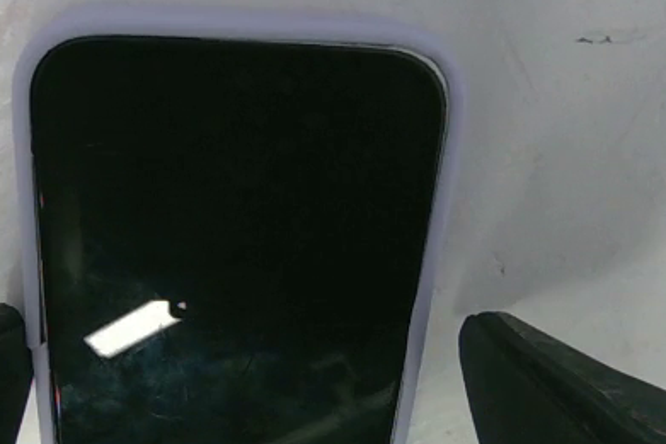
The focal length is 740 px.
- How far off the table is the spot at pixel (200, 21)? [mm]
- 0 mm
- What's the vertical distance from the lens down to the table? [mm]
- 130 mm
